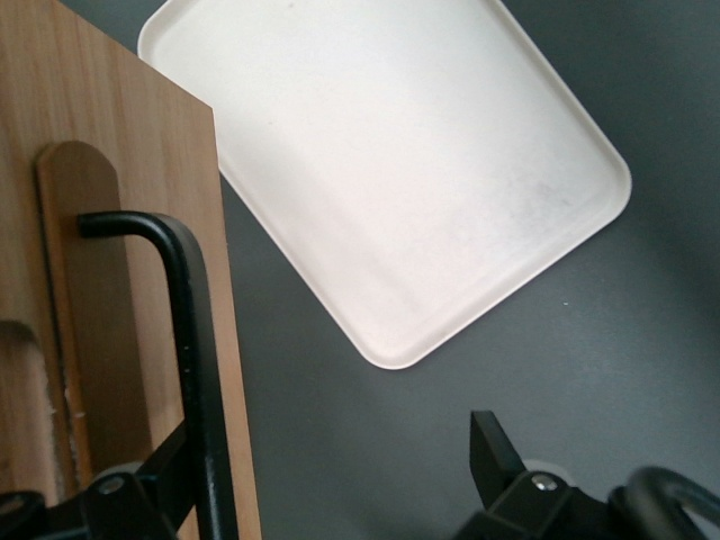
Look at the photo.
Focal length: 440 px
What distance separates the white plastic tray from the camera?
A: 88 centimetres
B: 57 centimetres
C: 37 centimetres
C: 37 centimetres

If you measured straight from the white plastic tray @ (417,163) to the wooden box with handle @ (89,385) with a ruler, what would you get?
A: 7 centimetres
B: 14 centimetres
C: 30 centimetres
C: 30 centimetres

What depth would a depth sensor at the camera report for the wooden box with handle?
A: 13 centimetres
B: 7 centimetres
A: 13 centimetres

